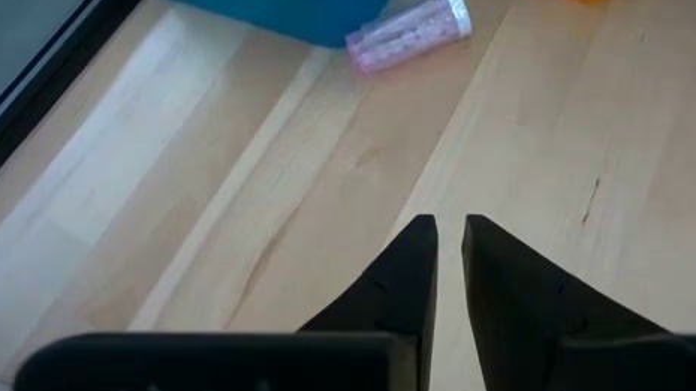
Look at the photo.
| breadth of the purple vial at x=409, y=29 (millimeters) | 23 |
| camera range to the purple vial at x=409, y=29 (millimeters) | 245 |
